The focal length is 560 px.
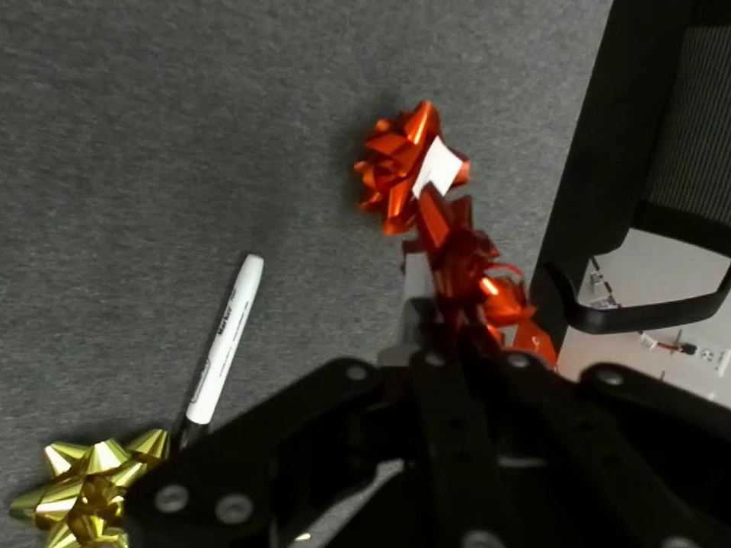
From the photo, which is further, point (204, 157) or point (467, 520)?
point (204, 157)

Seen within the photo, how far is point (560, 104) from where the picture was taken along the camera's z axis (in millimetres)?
364

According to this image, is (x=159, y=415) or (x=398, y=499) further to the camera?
(x=159, y=415)

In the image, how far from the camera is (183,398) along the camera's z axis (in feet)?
0.882

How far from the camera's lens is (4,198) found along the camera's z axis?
199 mm

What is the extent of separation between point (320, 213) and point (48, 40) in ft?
0.442

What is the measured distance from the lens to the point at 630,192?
2.478ft

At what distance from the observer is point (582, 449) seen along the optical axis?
0.300 feet

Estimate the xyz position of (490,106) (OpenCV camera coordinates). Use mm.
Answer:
(72, -98, 327)

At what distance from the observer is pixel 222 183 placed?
9.65 inches

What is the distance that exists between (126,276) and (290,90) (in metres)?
0.109

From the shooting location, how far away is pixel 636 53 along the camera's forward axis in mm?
678

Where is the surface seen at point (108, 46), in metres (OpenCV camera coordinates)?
(-0.094, -0.084, 0.203)

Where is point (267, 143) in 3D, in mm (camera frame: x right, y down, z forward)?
(-44, -59, 252)

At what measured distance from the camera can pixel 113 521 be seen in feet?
0.248

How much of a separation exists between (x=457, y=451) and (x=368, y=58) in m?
0.223

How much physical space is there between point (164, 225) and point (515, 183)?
0.737 ft

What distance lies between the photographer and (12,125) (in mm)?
193

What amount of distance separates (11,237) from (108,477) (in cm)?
11.6

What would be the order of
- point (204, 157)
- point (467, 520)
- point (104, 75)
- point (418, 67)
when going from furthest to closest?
point (418, 67)
point (204, 157)
point (104, 75)
point (467, 520)

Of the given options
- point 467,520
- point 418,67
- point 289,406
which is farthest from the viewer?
point 418,67

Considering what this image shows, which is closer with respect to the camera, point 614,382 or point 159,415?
point 614,382

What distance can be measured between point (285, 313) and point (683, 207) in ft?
2.021
